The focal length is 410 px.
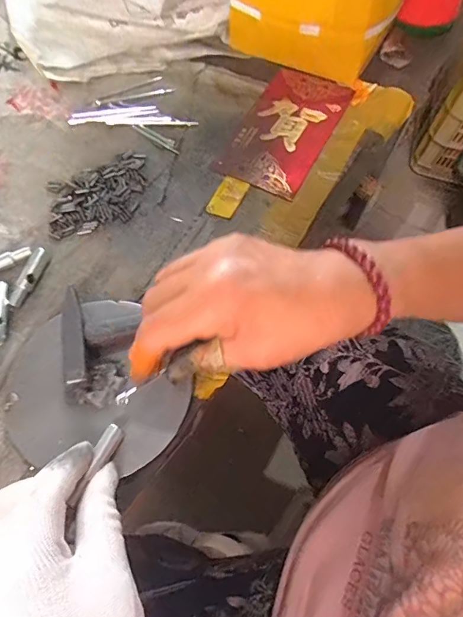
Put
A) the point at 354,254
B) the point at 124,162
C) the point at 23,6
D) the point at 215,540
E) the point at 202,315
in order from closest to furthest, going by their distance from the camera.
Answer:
the point at 202,315 < the point at 354,254 < the point at 124,162 < the point at 23,6 < the point at 215,540

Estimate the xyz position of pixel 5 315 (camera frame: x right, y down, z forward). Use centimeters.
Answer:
(-17.3, 0.6, 31.4)

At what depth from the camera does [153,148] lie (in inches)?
15.80

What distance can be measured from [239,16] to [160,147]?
177mm

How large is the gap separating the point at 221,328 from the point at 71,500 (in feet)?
0.453

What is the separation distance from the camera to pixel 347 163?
393 millimetres

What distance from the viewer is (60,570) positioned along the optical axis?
0.636ft

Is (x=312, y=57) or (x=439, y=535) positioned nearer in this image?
(x=439, y=535)

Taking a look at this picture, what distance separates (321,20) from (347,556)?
19.15 inches

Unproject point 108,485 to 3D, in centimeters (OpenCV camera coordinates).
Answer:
(-7.3, 10.5, 24.4)

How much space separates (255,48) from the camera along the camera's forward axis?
0.461 m

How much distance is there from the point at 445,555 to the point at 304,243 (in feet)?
0.790

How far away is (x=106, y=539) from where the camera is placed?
0.220m

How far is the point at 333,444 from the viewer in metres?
0.452

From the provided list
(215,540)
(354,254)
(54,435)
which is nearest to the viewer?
(354,254)

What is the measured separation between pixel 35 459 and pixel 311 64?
46.4 centimetres

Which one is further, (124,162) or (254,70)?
(254,70)

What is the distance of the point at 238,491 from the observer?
81.7 cm

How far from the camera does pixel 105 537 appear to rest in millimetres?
220

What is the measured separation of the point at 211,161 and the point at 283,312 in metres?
0.230

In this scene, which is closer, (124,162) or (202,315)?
(202,315)

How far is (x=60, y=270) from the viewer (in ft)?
1.111

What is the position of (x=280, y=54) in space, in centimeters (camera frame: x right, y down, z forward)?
(5.5, -28.3, 45.6)
